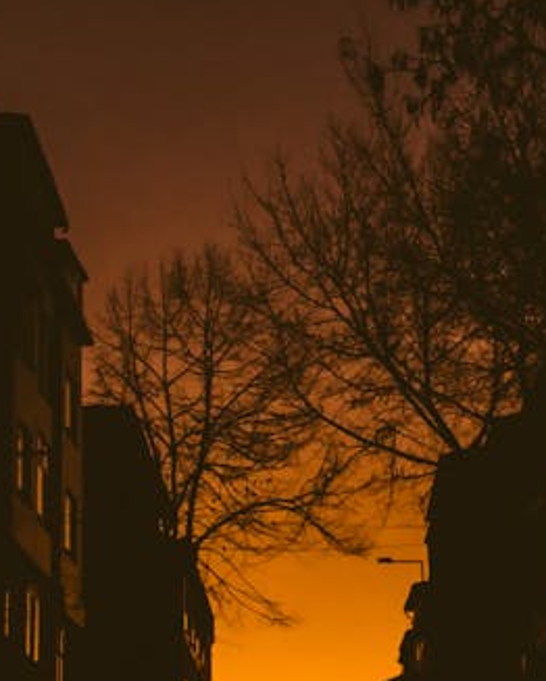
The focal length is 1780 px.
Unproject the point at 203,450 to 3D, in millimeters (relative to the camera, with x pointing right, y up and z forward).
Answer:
(-1679, -2662, 43126)

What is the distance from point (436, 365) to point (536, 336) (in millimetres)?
2622

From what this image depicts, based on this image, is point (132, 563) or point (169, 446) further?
point (132, 563)

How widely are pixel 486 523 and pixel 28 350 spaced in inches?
456

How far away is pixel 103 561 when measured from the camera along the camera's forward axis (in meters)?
59.4

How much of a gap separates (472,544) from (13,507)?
47.7 ft

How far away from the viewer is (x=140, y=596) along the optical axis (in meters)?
56.5

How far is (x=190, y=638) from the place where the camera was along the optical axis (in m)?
79.3

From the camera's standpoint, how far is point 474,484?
3157 cm

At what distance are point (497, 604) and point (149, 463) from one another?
2228 centimetres

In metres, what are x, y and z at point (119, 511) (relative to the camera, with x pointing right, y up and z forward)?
(-5.12, -5.72, 60.05)

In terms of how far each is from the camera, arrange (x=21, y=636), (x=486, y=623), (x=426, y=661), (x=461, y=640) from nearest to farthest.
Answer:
(x=21, y=636)
(x=486, y=623)
(x=461, y=640)
(x=426, y=661)

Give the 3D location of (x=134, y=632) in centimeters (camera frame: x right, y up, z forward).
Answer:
(-427, -902, 5559)

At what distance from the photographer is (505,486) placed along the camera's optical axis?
36.3 metres

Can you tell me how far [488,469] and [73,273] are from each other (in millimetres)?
19346

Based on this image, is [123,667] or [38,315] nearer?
[38,315]

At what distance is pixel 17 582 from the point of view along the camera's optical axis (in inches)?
1531

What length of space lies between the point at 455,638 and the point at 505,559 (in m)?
18.4

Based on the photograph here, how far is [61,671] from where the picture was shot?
1777 inches

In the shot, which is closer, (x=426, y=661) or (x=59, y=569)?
(x=59, y=569)

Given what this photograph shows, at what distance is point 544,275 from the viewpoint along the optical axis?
81.1 feet

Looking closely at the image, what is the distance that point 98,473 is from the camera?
5989cm

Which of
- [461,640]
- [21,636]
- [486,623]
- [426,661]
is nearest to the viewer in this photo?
[21,636]
